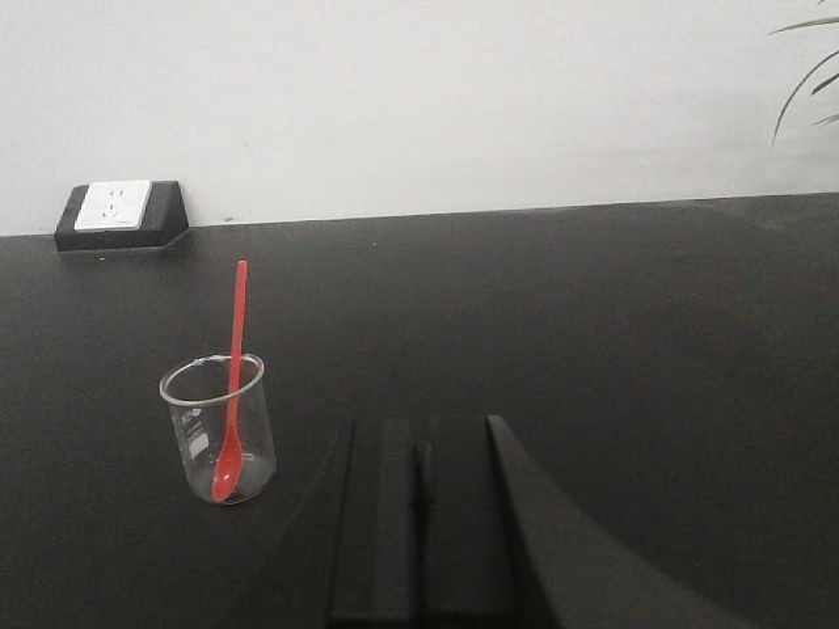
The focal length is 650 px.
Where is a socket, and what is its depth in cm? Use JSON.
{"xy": [121, 215], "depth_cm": 85.4}
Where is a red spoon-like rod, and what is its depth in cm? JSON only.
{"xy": [235, 374], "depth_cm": 39.0}
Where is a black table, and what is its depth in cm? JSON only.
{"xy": [589, 341], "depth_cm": 53.4}
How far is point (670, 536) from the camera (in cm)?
32.9
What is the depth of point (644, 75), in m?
0.855
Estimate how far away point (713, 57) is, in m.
0.848
